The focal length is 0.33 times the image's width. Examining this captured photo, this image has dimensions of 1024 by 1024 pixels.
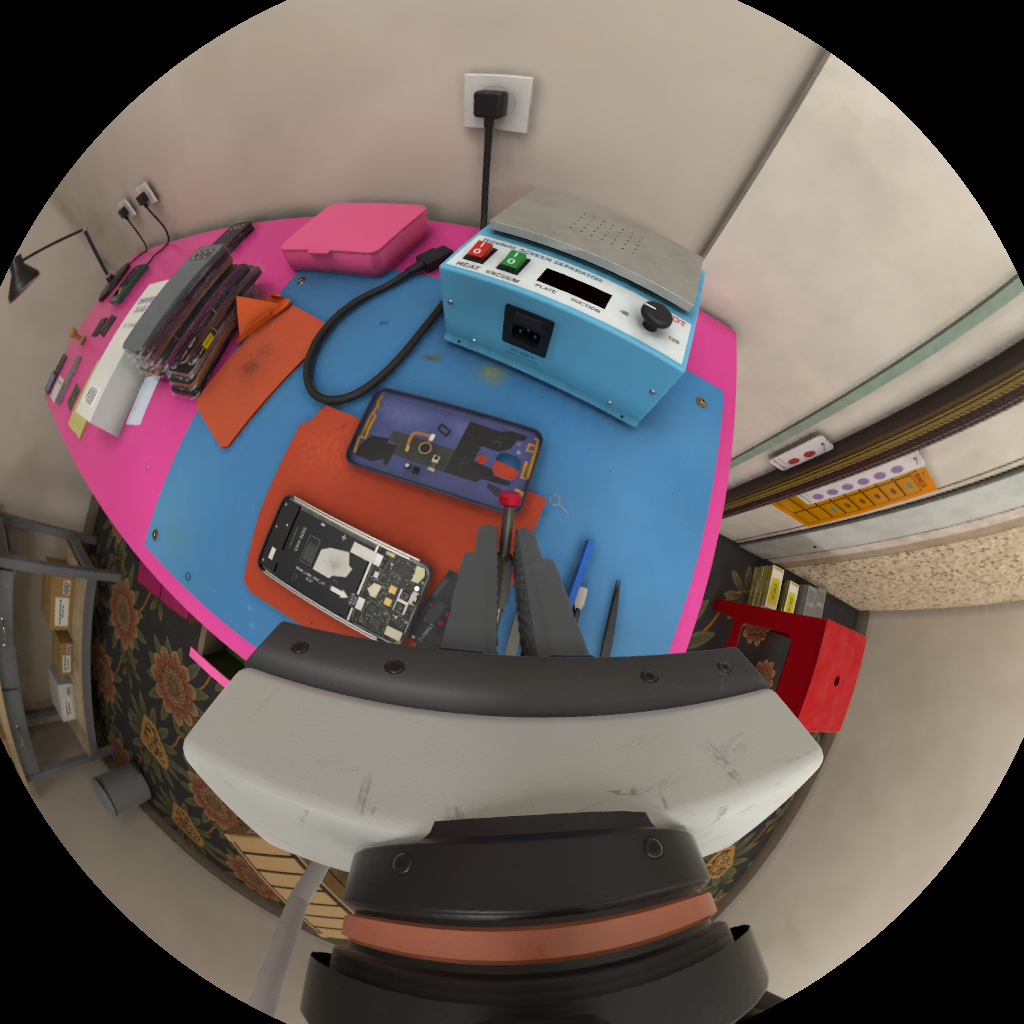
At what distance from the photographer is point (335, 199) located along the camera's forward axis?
0.355m

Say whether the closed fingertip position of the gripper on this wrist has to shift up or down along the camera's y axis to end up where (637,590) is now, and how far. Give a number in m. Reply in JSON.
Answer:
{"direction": "down", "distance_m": 0.049}

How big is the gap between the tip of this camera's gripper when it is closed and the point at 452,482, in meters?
0.097

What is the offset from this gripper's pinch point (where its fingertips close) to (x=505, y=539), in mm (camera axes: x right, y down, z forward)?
(0, -4, -8)

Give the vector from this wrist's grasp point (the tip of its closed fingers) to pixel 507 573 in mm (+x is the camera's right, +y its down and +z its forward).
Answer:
(2, 18, -2)

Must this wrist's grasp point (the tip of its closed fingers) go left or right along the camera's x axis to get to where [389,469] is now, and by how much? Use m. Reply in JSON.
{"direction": "left", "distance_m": 0.102}

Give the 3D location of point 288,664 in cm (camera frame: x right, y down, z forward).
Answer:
(-4.9, 3.3, 5.7)

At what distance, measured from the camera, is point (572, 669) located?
0.071 meters

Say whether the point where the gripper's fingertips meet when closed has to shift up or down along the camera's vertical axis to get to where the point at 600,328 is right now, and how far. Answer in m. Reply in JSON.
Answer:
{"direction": "up", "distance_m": 0.156}

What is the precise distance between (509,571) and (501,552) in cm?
1.3

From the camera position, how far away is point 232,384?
286 mm

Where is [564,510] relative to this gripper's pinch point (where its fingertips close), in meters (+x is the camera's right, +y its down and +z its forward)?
(0.050, -0.022, 0.081)

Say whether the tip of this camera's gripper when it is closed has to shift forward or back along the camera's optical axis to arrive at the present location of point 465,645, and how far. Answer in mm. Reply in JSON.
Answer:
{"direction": "back", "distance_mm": 116}

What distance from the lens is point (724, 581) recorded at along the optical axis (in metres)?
1.073

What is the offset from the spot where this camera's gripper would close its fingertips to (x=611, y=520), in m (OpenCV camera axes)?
(0.093, -0.013, 0.083)

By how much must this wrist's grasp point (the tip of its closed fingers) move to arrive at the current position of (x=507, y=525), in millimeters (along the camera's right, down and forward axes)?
(2, -12, -10)

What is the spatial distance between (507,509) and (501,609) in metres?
0.068

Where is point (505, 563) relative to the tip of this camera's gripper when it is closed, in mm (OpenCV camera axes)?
(0, 11, -5)

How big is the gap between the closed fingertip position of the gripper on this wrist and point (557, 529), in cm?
8.9
